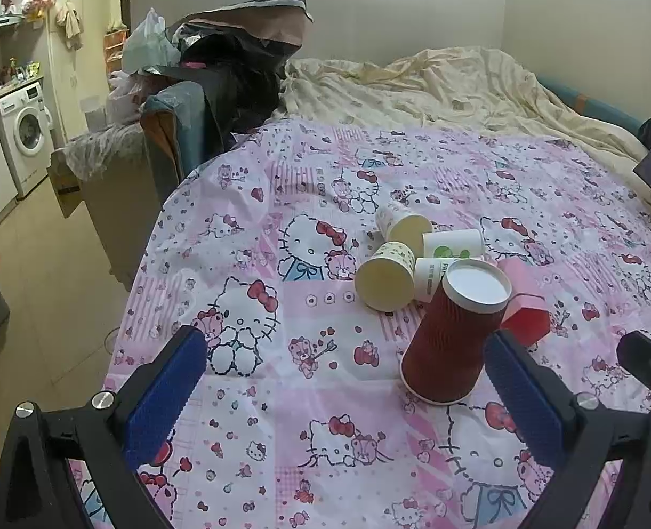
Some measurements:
How far are the spot at (262, 367) and the spot at (477, 22) from each other, in cm? Use a full sentence.
Measured point to point, the spot at (262, 367) and the spot at (477, 22) are 194.0 centimetres apart.
i need the depth for the spot at (235, 159)
Measure in cm. Use a full sentence.
The depth at the spot at (235, 159) is 55.0 centimetres.
Can you tell if the spot at (477, 22) is closer to the camera than the spot at (513, 192)? Answer yes or no.
no
Does the gap between the lens and the spot at (174, 206) exceed 100 centimetres? Answer yes or no.
no
please estimate depth for the spot at (297, 426)
Measure in cm. Use a full sentence.
Along the camera's viewing axis, the spot at (297, 426) is 26.9 centimetres out.
Is the spot at (448, 204) further back in the scene than the spot at (262, 367)? Answer yes or no.
yes
how far away is the spot at (448, 204) from the spot at (513, 192)
Measure in cm. Use a full sentence.
The estimated distance from the spot at (448, 204) to the spot at (513, 192) is 17.5 centimetres.
